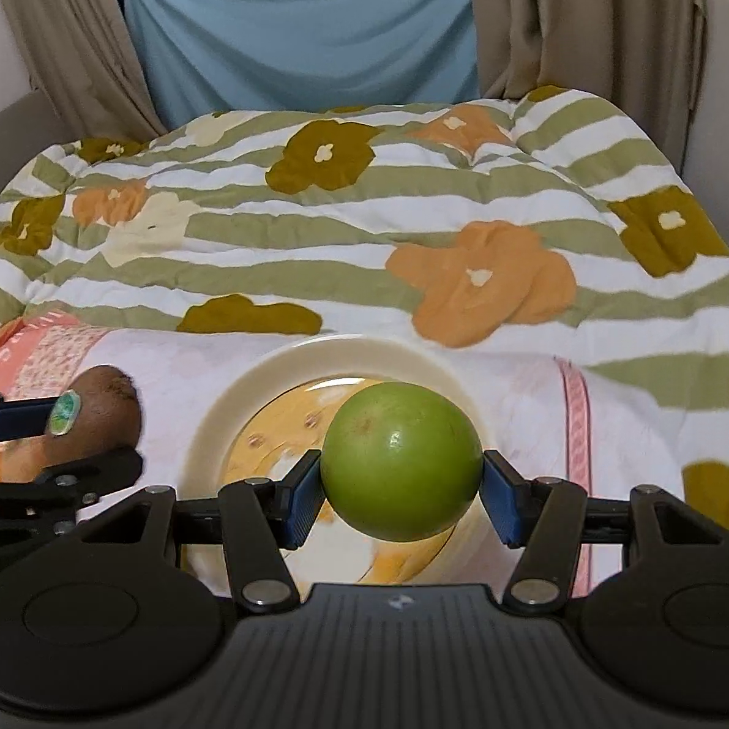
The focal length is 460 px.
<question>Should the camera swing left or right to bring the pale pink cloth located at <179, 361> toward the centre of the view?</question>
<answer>left</answer>
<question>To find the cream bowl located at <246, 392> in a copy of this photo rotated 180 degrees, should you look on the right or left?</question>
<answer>right</answer>
